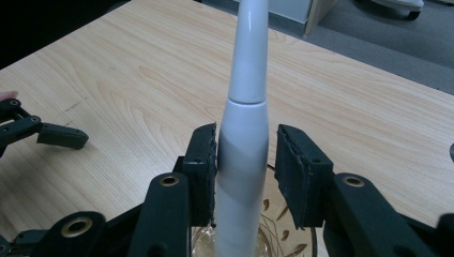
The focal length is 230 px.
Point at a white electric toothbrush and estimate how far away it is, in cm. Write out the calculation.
Position in the image: (243, 135)
Opposite edges: (220, 127), (267, 129)
Size in pixels = √((267 - 220)² + (129 - 127)²) = 47 px
True size ≈ 1.8 cm
Distance = focal length · true size / size in pixels = 230 · 1.8 / 47 = 8.8 cm
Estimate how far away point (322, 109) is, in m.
0.270
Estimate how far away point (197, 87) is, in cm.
29.6
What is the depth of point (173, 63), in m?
0.324
